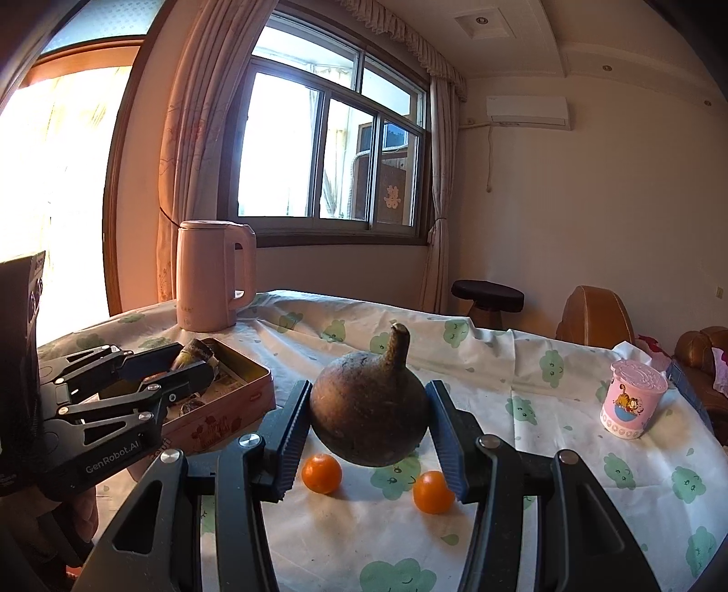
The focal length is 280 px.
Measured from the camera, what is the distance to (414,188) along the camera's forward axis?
2229 mm

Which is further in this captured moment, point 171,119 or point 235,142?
point 235,142

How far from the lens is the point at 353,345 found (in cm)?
48.0

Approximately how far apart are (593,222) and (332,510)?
8.370ft

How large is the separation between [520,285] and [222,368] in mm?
2451

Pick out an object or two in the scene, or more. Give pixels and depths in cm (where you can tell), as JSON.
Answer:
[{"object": "gourd-shaped fruit", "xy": [368, 410], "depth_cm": 9.1}, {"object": "tablecloth", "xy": [523, 364], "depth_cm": 38.3}, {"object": "tin", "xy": [245, 400], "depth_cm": 26.4}, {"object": "cup", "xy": [632, 400]}, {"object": "kettle", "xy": [213, 273], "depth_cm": 47.6}]

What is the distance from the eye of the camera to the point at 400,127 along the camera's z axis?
191.2 cm

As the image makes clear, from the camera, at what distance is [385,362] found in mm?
101

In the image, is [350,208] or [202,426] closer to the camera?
[202,426]

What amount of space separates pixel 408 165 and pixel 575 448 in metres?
2.439

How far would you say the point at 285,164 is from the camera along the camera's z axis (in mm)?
1364

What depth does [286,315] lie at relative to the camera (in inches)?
20.95

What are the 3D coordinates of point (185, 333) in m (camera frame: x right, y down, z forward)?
(-0.361, 0.038, 0.472)

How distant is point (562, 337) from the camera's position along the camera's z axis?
1.541m

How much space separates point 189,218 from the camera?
0.897 meters

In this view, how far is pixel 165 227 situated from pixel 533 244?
2552 mm

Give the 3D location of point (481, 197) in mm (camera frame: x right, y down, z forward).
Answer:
(1063, -1082, 2285)

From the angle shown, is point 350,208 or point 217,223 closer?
point 217,223
